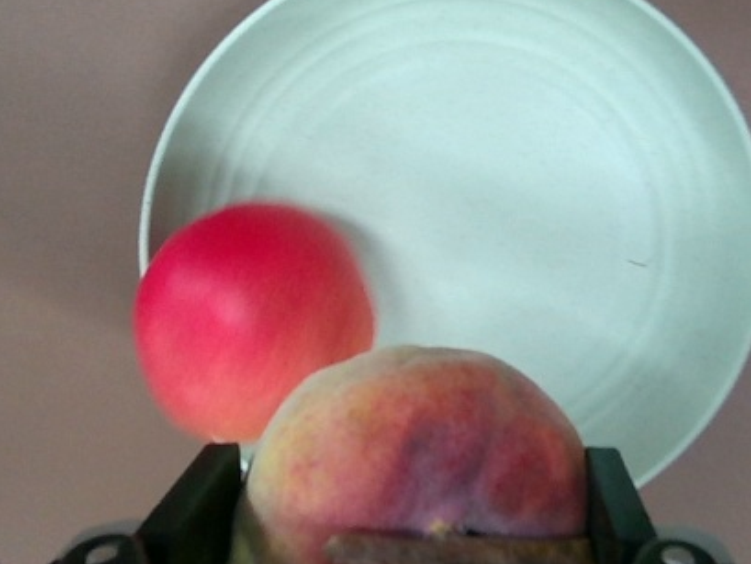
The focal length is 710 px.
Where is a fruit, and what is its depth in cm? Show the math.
Location: (252, 298)
Edges: (149, 388), (341, 236)
Apparent size = √((341 - 149)² + (388 - 236)²) = 245 px
Physical size ≈ 7.6 cm
Depth = focal length × physical size / apparent size = 710 × 7.6 / 245 = 22.0 cm
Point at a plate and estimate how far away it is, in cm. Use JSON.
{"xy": [535, 164], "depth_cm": 26.9}
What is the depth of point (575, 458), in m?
0.142
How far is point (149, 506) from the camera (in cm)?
29.9
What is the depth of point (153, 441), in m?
0.292
